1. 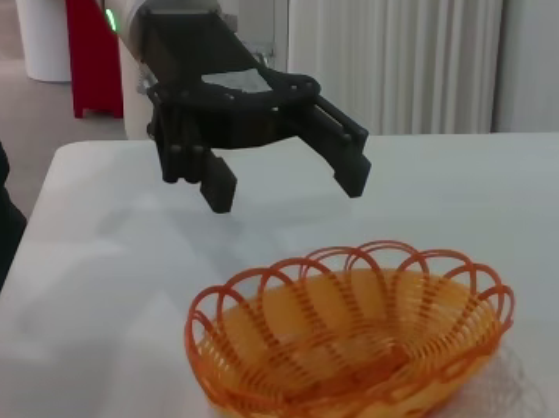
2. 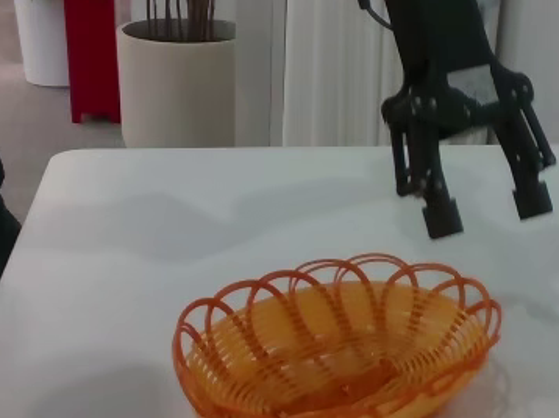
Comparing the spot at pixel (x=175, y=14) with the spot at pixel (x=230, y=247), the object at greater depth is the spot at pixel (x=175, y=14).
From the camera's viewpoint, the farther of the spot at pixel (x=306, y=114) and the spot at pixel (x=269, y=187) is the spot at pixel (x=306, y=114).
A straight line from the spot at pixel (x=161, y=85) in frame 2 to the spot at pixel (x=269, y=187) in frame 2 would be 176.7 cm long.
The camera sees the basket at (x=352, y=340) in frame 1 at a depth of 49.6 cm.
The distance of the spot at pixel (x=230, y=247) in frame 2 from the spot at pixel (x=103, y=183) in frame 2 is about 16.5 cm.
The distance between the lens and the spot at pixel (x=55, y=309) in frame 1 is 55.5 cm.
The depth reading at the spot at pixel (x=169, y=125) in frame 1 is 43.9 cm.
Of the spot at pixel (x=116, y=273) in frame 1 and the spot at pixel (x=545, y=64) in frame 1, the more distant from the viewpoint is the spot at pixel (x=545, y=64) in frame 1.
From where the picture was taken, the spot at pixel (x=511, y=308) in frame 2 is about 57.0 cm away.
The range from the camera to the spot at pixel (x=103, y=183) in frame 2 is 76.5 cm.
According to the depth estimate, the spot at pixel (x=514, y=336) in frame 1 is 52.1 cm from the camera.
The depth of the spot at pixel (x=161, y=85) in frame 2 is 247.0 cm.
